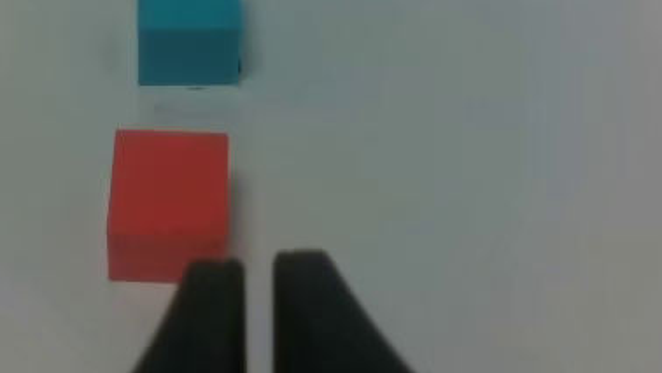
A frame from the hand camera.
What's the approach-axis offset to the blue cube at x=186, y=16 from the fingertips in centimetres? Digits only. 28.6
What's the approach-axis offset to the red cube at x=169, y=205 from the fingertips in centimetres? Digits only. 21.4
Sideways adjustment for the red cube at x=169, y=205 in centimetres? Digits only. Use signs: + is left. 1.7
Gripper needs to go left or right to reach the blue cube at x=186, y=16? left
